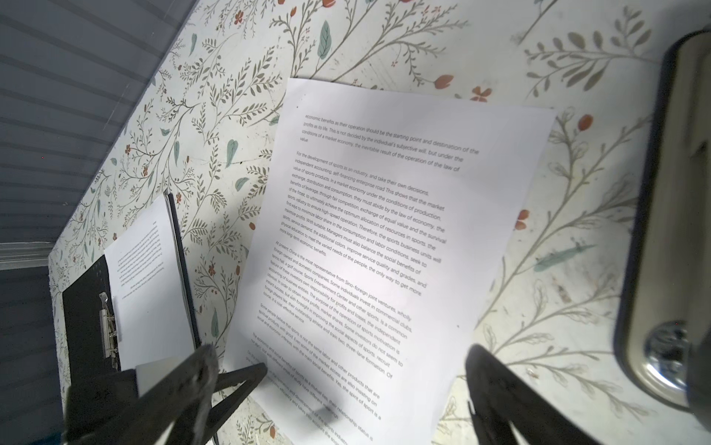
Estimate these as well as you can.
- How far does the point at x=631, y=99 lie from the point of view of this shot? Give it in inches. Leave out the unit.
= 5.0
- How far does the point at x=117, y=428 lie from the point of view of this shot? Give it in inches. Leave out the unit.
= 2.3
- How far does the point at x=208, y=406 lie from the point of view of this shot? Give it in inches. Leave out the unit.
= 3.4
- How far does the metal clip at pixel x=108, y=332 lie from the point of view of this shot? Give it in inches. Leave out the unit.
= 16.0
